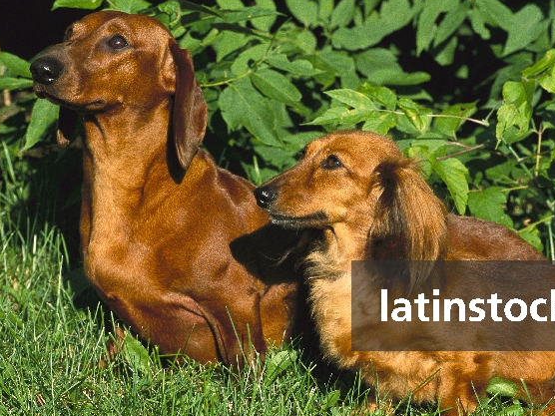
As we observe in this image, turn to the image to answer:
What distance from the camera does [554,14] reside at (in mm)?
8042

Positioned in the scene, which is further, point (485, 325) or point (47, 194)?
point (47, 194)

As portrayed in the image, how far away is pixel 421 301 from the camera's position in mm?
5522

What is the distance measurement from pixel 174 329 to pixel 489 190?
155 cm

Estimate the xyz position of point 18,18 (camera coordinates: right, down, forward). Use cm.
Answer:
(-154, -112, 1103)

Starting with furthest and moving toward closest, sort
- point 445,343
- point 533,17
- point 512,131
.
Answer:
point 533,17 → point 512,131 → point 445,343

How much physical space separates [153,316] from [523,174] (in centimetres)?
205

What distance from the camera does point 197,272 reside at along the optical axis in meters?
6.04

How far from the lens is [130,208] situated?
607 cm

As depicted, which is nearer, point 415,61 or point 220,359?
point 220,359

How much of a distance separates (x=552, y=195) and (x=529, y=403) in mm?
2359

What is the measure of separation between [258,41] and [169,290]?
178cm

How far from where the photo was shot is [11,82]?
22.7ft

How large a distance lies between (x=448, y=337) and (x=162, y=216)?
112cm

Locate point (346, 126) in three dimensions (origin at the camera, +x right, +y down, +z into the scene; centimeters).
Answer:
(25, -29, 659)

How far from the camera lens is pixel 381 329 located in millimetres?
5591

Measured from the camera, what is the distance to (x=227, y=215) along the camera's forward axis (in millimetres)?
6269

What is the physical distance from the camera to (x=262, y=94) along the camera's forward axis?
22.8 feet

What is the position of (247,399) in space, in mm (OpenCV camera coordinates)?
(-93, 585, 5668)

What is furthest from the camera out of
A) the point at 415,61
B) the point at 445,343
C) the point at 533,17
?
the point at 415,61

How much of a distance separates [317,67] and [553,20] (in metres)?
1.19

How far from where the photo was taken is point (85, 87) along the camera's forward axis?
5.67 m

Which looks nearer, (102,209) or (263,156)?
(102,209)
